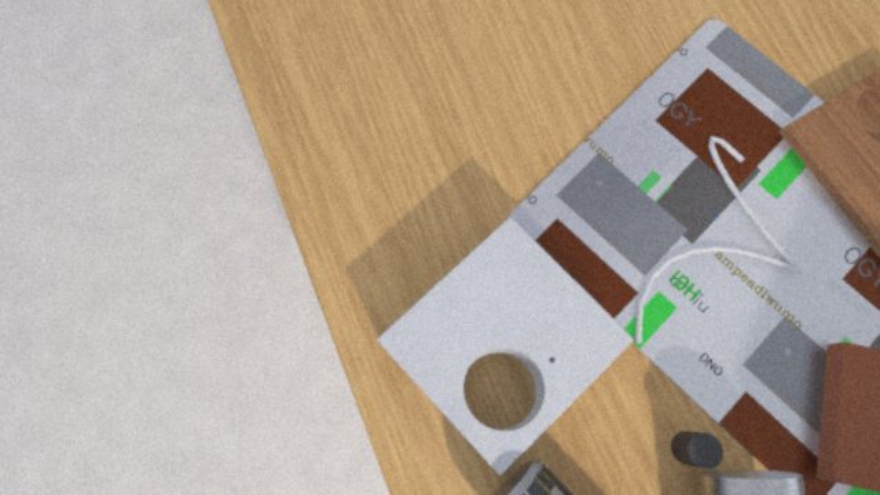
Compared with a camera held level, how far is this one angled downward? 75 deg
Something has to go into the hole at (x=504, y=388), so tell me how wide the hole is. 51mm
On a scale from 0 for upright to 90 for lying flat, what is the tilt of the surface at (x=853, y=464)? 90 deg
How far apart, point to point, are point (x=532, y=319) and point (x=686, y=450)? 125mm
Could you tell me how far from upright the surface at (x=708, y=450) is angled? 90 deg
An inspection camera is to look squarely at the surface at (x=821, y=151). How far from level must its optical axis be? 90 deg
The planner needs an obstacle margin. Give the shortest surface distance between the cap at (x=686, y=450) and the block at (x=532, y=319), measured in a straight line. 67mm
